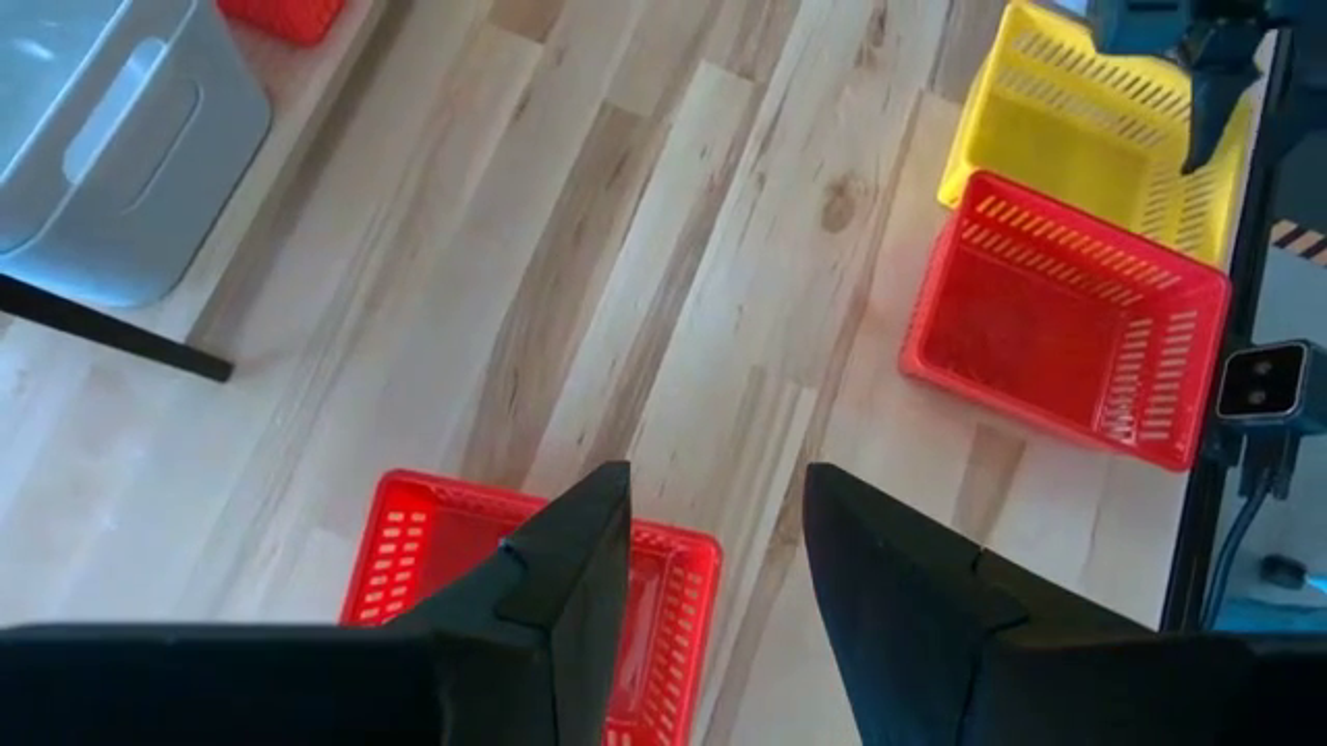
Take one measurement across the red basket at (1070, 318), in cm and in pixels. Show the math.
Real size ≈ 15.1 cm
Edge pixels: (930, 265), (1209, 378)
Size in pixels = √((1209 - 930)² + (378 - 265)²) = 301 px
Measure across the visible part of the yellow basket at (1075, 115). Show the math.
Real size ≈ 16.2 cm
Edge pixels: (970, 99), (1243, 169)
Size in pixels = √((1243 - 970)² + (169 - 99)²) = 282 px
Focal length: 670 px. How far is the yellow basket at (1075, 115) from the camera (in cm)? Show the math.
Depth = focal length · real size / size in pixels = 670 · 16.2 / 282 = 38.5 cm
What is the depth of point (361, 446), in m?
0.34
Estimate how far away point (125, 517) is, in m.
0.32
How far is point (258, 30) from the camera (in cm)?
32.6
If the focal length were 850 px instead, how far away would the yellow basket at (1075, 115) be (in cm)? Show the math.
Depth = focal length · real size / size in pixels = 850 · 16.2 / 282 = 48.8 cm
